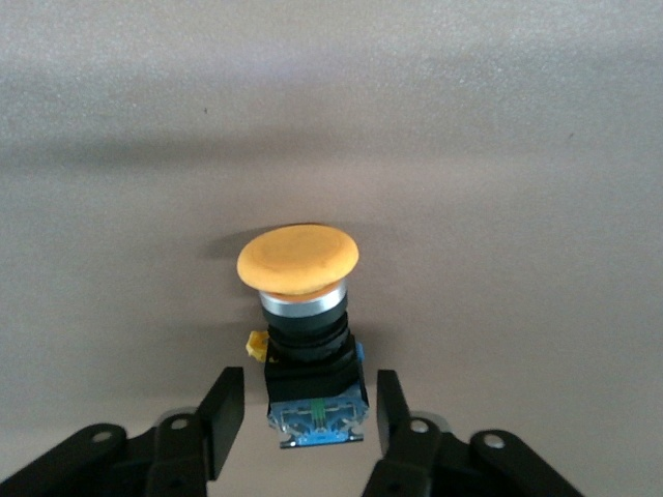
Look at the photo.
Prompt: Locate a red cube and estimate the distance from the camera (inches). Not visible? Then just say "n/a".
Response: n/a

